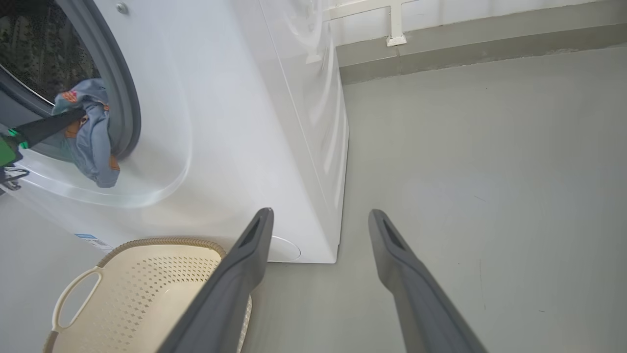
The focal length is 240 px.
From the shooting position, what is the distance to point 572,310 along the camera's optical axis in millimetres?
280

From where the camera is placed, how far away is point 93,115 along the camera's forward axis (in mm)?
269

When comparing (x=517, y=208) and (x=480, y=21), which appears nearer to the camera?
(x=517, y=208)

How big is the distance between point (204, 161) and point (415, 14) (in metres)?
0.94

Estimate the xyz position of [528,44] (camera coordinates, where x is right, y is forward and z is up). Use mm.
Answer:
(648, 685, 398)

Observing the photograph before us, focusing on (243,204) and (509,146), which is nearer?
(243,204)

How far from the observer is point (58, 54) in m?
0.40

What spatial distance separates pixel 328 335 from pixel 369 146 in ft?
1.39

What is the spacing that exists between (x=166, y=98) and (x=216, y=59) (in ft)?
0.28

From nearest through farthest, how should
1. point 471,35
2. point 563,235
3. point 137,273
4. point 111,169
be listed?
point 111,169, point 563,235, point 137,273, point 471,35

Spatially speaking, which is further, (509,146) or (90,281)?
(509,146)

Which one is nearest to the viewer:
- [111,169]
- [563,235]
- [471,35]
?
[111,169]

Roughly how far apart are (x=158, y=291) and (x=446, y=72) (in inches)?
38.14

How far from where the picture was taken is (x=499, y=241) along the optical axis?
1.198 ft

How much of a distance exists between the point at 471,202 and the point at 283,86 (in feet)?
1.30

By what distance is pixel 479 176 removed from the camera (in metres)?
0.46

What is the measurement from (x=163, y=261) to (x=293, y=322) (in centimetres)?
26.1

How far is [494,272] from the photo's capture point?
0.34m

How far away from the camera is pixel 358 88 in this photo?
2.734 feet

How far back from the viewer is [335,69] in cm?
49.5

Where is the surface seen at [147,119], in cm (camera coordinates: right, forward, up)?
(-17.8, 25.0, 6.1)

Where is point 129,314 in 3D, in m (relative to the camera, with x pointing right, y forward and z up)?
(-0.338, 0.422, -0.253)

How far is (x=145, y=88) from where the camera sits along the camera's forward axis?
22.3 centimetres
